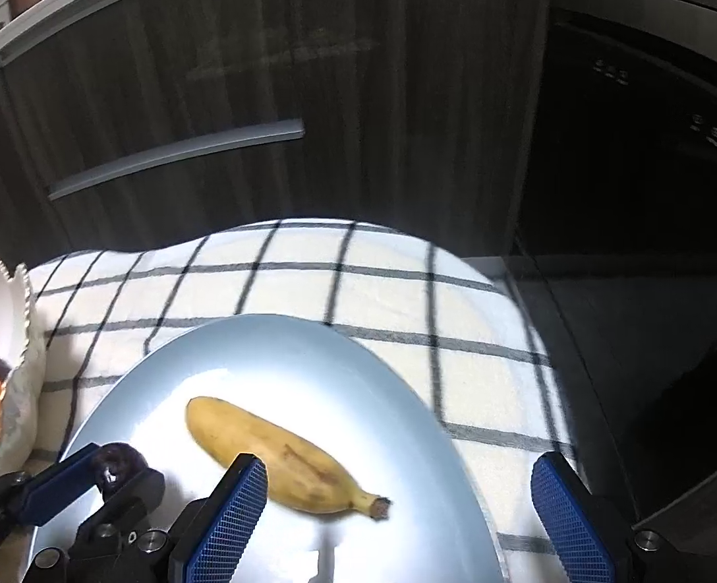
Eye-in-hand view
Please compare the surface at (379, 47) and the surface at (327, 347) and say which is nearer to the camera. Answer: the surface at (327, 347)
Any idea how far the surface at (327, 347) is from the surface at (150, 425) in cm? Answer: 10.9 centimeters
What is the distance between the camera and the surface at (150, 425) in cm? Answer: 19.4 centimeters
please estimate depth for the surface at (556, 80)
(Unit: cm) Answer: 51.3 centimeters
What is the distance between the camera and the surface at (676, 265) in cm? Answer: 31.7 centimeters
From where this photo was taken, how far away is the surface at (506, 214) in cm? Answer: 81.0 centimeters
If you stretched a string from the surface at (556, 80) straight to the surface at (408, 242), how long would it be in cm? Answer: 44.9 centimeters
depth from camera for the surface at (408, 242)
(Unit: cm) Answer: 29.9 centimeters
